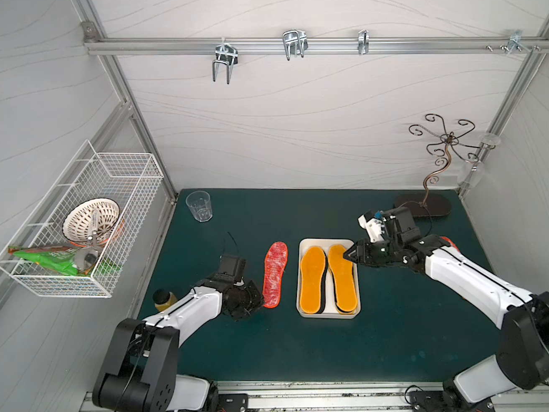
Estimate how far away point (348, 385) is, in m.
0.813
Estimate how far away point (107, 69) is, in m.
0.865
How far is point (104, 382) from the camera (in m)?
0.432
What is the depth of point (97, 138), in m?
0.815
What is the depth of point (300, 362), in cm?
84.0
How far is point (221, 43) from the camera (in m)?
0.793
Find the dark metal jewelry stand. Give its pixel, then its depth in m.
(422, 205), 1.181 m
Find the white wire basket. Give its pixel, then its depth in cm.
(80, 238), 65.8 cm
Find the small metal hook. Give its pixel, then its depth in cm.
(363, 48), 80.0 cm
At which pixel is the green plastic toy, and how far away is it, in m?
(65, 260), 0.558 m
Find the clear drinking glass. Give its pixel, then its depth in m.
(199, 202), 1.149 m
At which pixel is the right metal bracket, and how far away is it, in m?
(516, 41), 0.783 m
